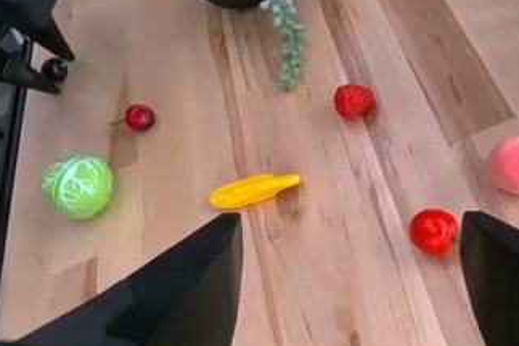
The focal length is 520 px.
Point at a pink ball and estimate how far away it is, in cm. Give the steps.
Location: (514, 166)
Edges: (515, 137), (515, 193)
Size in pixels = 193 − 137 = 56 px
Real size ≈ 3.0 cm
Depth = focal length × real size / size in pixels = 520 × 3.0 / 56 = 27.9 cm
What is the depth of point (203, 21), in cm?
47.9
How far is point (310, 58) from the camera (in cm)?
40.4
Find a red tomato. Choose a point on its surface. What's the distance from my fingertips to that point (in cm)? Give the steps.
Where the fingertips would meet: at (360, 233), depth ≈ 10.9 cm
Red tomato: at (433, 226), depth ≈ 28.2 cm
Forward = object depth − fingertip depth = 28.2 − 10.9 = 17.3 cm
Right of the fingertips ≈ 5.6 cm
Down from the fingertips ≈ 2.6 cm
Straight-line distance = √(forward² + right² + down²) = √(17.3² + 5.6² + 2.6²) = 18.4 cm
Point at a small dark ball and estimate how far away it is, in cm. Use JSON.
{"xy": [53, 68], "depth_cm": 49.8}
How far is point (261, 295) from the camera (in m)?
0.32
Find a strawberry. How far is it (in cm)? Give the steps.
Location: (354, 95)
Edges: (335, 101), (375, 101)
Size in pixels = 375 − 335 = 40 px
Real size ≈ 2.7 cm
Depth = focal length × real size / size in pixels = 520 × 2.7 / 40 = 35.1 cm
